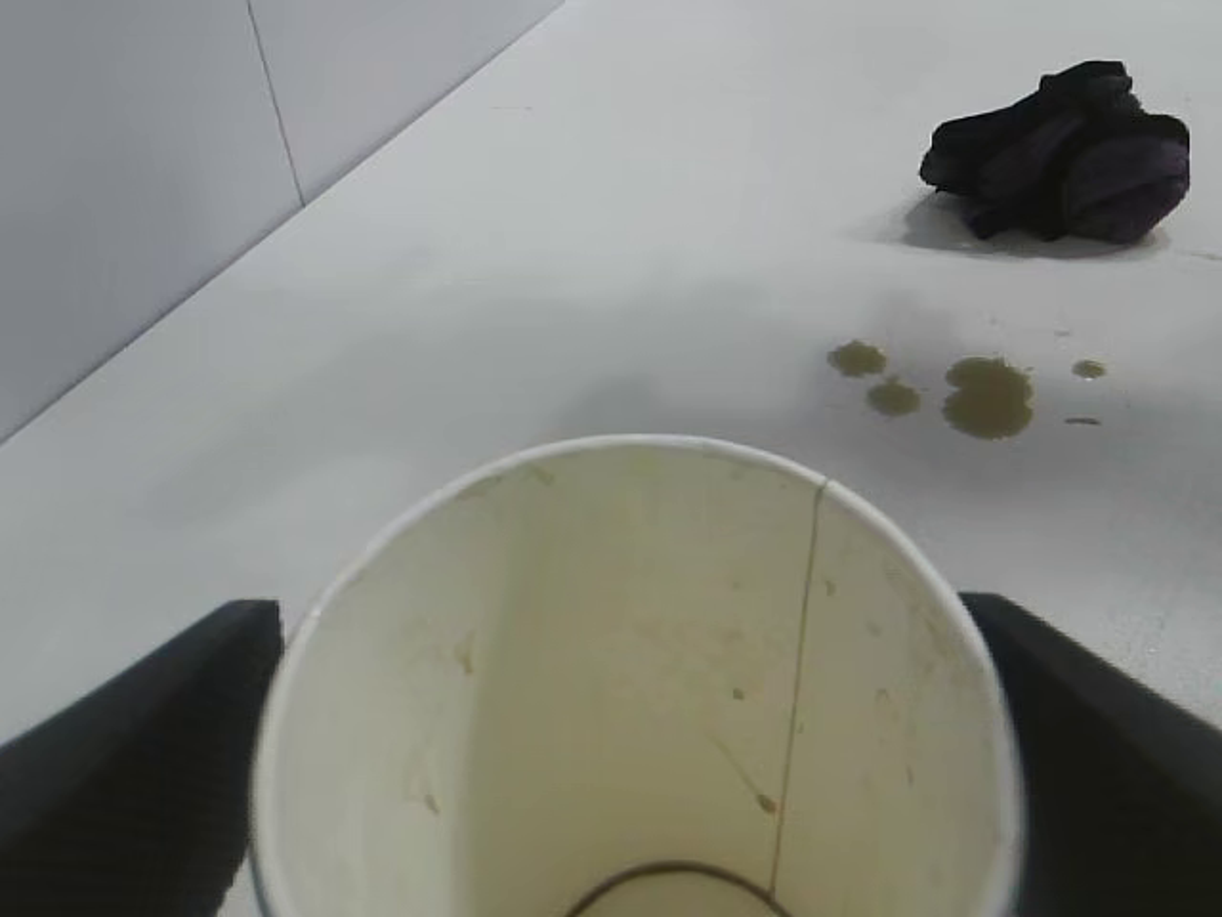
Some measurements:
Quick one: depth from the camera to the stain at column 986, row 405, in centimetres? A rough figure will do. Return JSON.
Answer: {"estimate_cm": 28}
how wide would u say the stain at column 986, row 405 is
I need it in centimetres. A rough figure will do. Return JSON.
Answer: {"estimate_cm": 2}
